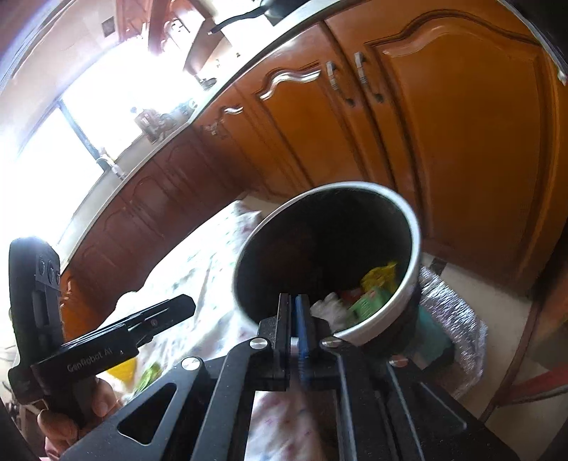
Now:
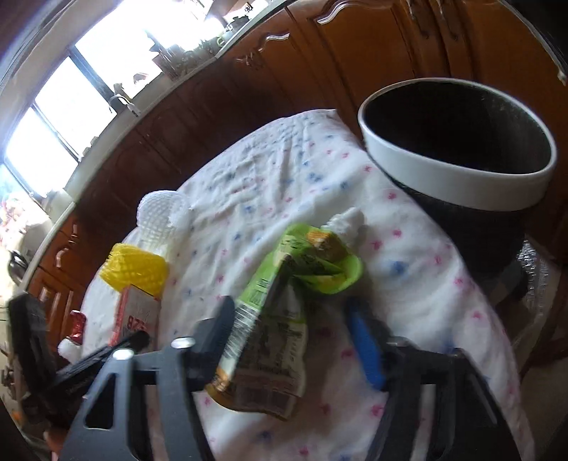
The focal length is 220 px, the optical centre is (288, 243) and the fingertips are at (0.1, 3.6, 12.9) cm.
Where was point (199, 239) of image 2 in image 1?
[157, 335]
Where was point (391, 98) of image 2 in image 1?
[280, 219]
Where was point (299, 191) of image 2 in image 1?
[206, 315]
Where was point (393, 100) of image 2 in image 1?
[283, 220]
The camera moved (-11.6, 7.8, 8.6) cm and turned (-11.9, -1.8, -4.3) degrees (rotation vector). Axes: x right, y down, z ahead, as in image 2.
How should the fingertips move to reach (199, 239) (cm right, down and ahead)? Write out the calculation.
In image 1: (157, 335)
Lens distortion: too large to triangulate
Depth ≈ 24.1 cm
Right of the camera ≈ -10.4 cm
Down from the camera ≈ -0.5 cm
From the fingertips = (right, down, depth) − fingertips = (-10.4, -0.5, 24.1) − (0.1, 3.6, 12.9) = (-10.5, -4.1, 11.2) cm
If I closed now, would that point be between the fingertips? no
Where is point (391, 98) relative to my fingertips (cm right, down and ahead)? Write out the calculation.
In image 1: (280, 219)
Lens distortion: too large to triangulate
Depth ≈ 18.8 cm
Right of the camera ≈ 11.6 cm
Down from the camera ≈ -16.5 cm
From the fingertips = (right, down, depth) − fingertips = (11.6, -16.5, 18.8) − (0.1, 3.6, 12.9) = (11.5, -20.1, 5.9) cm
If I closed now, would that point be between the fingertips? no
